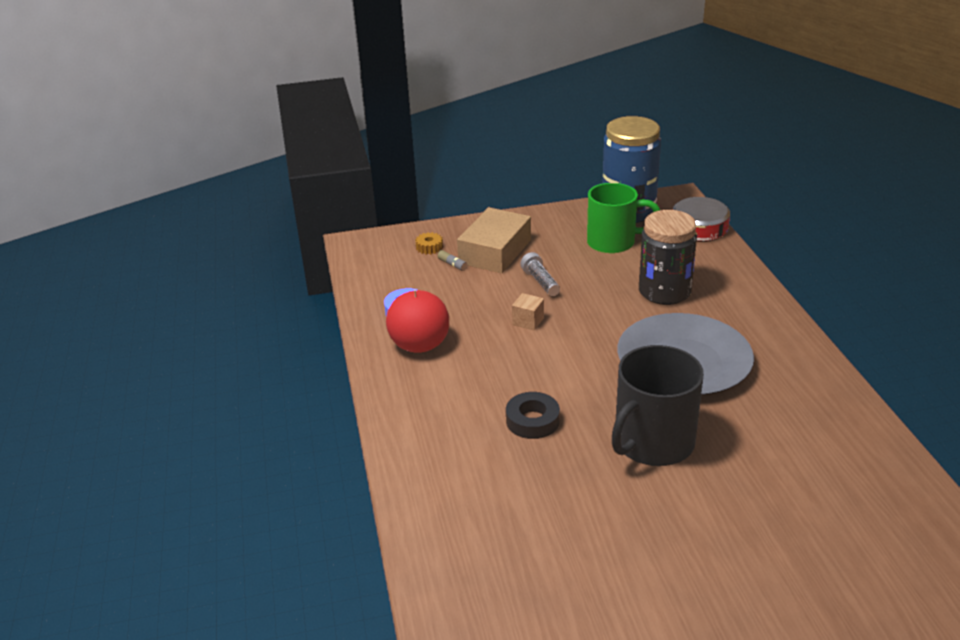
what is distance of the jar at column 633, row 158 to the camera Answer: Roughly 1.5 metres
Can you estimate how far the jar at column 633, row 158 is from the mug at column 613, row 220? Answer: Roughly 0.1 metres
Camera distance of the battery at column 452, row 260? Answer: Roughly 1.4 metres
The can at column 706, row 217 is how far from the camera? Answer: Roughly 1.5 metres
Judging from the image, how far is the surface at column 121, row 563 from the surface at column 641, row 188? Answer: Roughly 1.5 metres
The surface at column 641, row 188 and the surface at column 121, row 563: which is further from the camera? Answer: The surface at column 121, row 563
